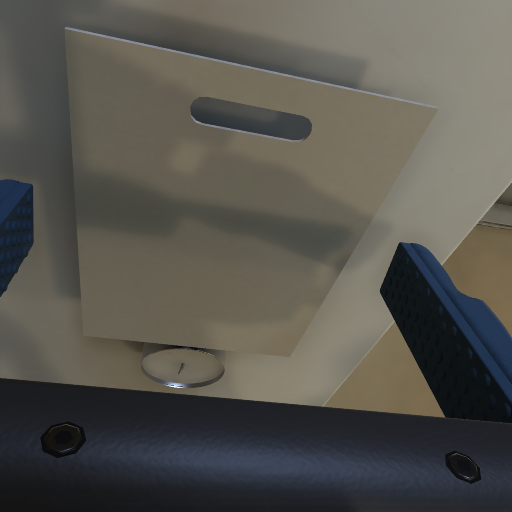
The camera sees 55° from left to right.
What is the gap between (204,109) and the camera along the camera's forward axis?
0.138 m

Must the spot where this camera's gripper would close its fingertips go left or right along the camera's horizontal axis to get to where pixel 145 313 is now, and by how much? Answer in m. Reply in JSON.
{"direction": "left", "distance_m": 0.031}

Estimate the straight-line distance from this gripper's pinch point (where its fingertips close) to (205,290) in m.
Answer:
0.026

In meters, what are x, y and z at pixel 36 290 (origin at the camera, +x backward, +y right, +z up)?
(-0.203, -0.091, -0.014)

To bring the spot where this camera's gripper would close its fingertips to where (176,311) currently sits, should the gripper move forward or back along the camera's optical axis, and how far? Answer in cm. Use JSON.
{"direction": "forward", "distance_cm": 2.9}

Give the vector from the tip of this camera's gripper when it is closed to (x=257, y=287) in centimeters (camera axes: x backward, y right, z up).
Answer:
(-1.9, 1.1, -1.5)

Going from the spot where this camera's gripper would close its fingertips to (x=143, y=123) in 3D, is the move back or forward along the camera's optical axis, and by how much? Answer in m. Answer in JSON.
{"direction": "back", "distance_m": 0.034}

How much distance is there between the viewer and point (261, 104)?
115 millimetres

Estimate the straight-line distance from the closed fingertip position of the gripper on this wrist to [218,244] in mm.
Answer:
2

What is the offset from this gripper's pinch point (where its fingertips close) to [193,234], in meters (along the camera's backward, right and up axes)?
(0.003, -0.009, 0.002)

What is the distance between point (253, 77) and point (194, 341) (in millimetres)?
118

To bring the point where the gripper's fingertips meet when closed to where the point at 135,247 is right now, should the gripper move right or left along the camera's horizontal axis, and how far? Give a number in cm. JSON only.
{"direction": "left", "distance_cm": 2.7}

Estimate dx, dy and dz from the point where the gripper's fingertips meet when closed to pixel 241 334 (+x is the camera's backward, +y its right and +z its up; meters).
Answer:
(-0.043, 0.005, -0.035)

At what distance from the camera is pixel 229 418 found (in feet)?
0.208

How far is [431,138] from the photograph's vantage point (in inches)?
5.77

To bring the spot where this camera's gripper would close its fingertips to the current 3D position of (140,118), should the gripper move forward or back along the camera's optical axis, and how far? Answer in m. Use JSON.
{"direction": "back", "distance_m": 0.035}

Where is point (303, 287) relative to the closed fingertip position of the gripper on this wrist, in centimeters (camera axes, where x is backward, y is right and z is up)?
(-1.9, 2.7, -1.5)

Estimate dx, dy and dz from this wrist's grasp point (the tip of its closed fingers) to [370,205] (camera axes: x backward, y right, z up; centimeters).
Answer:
(1.1, 4.3, 1.0)

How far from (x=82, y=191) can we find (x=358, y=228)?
8.0cm

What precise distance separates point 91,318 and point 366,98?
0.127 metres
